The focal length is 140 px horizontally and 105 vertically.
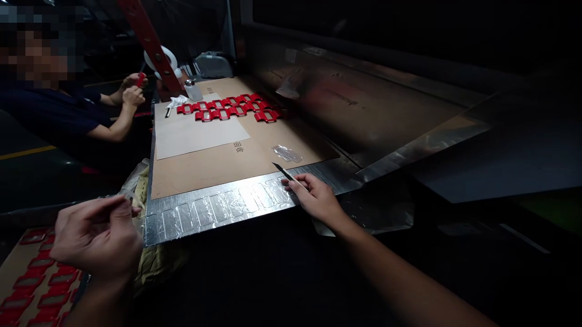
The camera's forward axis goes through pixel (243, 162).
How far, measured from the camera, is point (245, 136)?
19.76 inches

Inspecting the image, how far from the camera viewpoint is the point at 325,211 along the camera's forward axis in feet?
0.824

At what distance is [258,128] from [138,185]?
0.487 meters

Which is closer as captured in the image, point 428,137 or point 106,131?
point 428,137

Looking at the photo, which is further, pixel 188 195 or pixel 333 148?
pixel 333 148

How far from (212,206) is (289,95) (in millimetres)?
516

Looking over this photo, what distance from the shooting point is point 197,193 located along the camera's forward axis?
0.375 meters

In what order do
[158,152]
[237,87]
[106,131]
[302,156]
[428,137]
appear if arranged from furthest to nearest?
[237,87]
[106,131]
[158,152]
[302,156]
[428,137]

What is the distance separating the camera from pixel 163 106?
2.190ft

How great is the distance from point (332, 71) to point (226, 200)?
492 millimetres

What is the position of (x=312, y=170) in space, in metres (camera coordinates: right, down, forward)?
(0.191, 0.031, 0.396)

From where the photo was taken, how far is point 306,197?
0.883ft

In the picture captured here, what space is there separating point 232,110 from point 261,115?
5.33 inches

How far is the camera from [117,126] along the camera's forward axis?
0.603m

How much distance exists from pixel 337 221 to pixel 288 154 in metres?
0.253

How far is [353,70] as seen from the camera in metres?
0.299

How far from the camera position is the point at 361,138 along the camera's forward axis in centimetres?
35.1

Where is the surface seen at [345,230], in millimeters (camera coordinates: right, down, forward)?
(165, 148, 232)

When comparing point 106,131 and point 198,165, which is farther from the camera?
point 106,131

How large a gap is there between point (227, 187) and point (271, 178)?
0.124 metres

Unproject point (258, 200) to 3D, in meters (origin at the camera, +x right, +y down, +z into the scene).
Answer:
(0.036, 0.124, 0.346)

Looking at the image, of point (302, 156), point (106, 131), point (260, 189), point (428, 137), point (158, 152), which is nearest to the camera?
point (428, 137)

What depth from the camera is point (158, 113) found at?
62.7 cm
